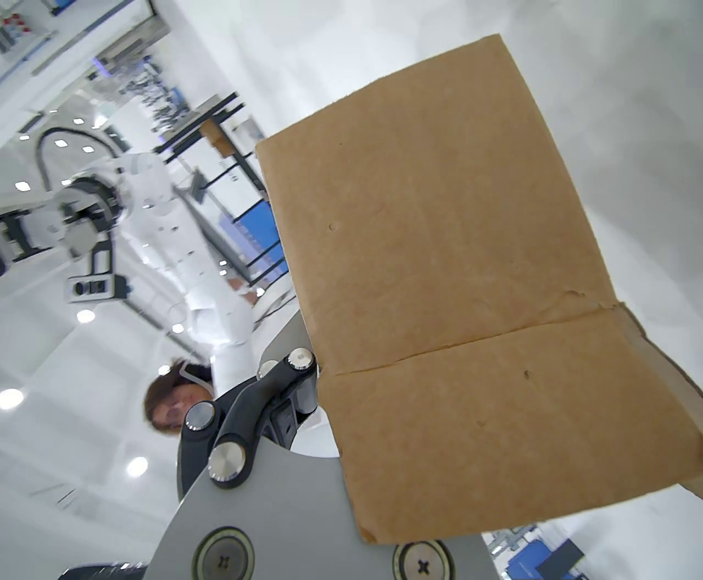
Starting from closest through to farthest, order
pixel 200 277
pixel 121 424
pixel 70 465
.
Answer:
1. pixel 200 277
2. pixel 70 465
3. pixel 121 424

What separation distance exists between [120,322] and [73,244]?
214.12 inches

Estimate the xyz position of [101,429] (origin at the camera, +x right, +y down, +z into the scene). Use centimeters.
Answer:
(-294.8, 183.4, 331.6)

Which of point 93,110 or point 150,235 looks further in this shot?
point 93,110

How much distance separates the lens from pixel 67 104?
11.155ft

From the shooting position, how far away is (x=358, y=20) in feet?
0.546

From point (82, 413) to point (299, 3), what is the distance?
4723mm

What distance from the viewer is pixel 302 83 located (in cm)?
29.5

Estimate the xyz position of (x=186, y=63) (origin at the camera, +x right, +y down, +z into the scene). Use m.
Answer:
(-2.074, -3.245, 3.597)

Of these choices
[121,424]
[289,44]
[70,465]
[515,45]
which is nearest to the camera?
[515,45]

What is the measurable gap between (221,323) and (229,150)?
3.627 ft

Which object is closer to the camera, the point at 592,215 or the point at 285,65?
the point at 592,215

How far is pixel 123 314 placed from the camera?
15.288 feet

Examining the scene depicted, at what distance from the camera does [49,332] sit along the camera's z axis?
11.282ft

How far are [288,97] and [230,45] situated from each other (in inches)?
5.98

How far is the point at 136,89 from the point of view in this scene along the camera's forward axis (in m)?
3.697

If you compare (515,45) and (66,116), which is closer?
(515,45)

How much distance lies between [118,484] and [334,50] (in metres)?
4.676

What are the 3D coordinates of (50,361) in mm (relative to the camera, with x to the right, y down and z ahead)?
(-3621, 953, 3287)

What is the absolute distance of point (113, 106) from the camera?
383.6cm

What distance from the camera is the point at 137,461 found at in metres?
3.410

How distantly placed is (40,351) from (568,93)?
196.58 inches

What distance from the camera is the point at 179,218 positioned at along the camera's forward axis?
42.7 centimetres
